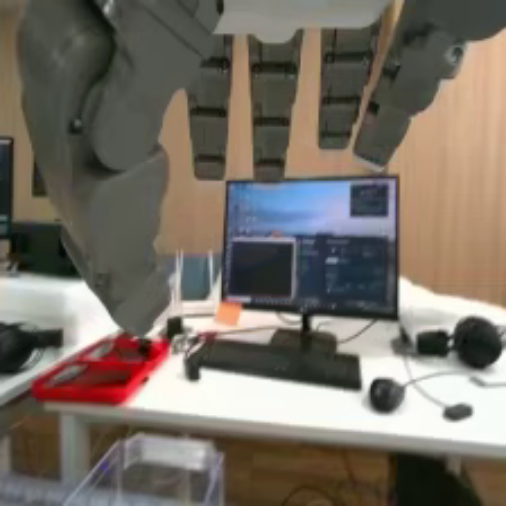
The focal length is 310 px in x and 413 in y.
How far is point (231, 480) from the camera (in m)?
1.620
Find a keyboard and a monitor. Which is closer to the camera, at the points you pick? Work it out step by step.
Keyboard: at (276, 362), depth ≈ 80.8 cm
Monitor: at (312, 247), depth ≈ 96.4 cm
Depths: 80.8 < 96.4
Closer: keyboard
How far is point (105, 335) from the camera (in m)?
1.015
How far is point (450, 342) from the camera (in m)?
0.908
